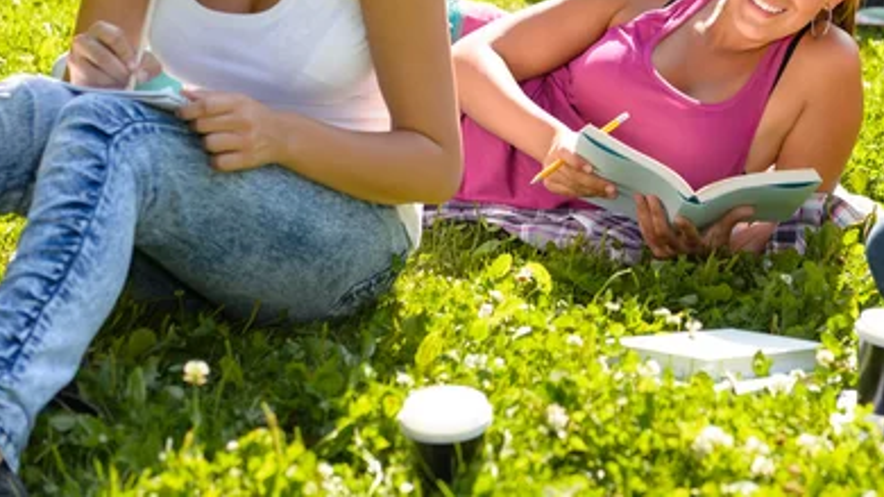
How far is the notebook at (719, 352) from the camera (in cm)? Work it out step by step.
Edges: (621, 345), (817, 345)
Real size ≈ 34.9 cm
Apparent size = 817 − 621 = 196 px
Focal length ≈ 1740 px
Depth = focal length × real size ÷ apparent size = 1740 × 34.9 ÷ 196 = 309.8 cm
